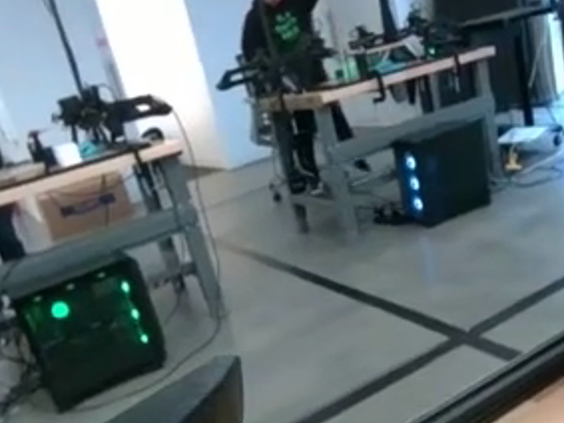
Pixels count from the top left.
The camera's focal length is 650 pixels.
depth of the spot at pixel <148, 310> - 2.63 m
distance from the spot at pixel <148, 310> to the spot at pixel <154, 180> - 0.68 m
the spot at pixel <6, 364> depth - 2.77 m
